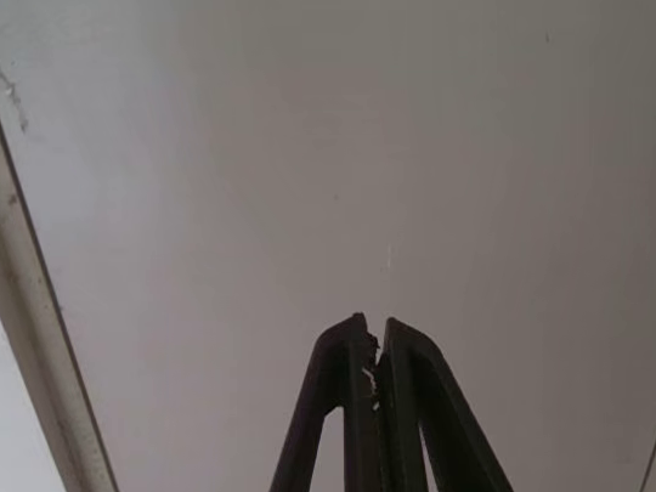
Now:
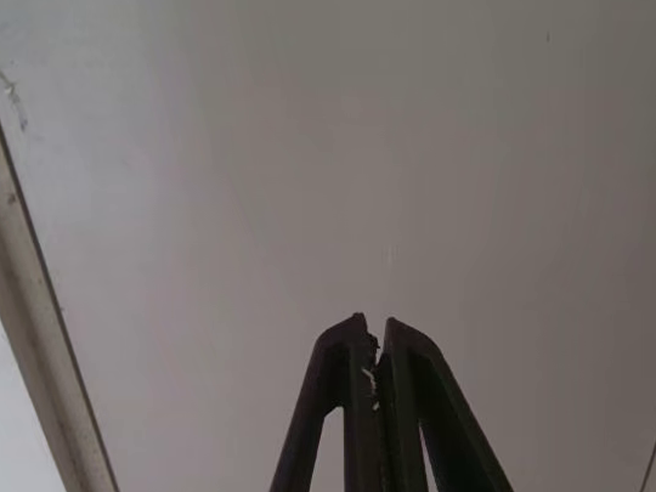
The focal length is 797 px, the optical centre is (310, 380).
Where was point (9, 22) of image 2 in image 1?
[8, 22]
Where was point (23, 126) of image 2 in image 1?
[23, 126]
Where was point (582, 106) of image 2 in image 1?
[581, 106]
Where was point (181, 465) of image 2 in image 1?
[181, 465]
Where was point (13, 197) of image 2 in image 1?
[14, 197]
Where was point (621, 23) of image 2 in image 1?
[620, 24]
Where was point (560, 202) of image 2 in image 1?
[559, 202]
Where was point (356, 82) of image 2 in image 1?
[355, 82]
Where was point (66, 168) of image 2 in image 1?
[65, 168]
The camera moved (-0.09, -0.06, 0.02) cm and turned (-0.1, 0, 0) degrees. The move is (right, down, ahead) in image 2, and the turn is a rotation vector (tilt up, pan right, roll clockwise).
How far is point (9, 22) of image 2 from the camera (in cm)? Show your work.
Same point in image 1: (8, 22)
Lens distortion: small
Without the rotation = (8, 22) rotated by (0.1, 0, 0) degrees = (8, 20)
Parallax in y = 20 - 22 = -2 px, too small to triangulate
Depth by eye ≈ 48.6 cm
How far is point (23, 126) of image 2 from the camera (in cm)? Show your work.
Same point in image 1: (23, 126)
Lens distortion: small
Without the rotation = (23, 126) rotated by (0.1, 0, 0) degrees = (23, 124)
Parallax in y = 124 - 126 = -2 px, too small to triangulate
Depth by eye ≈ 53.0 cm
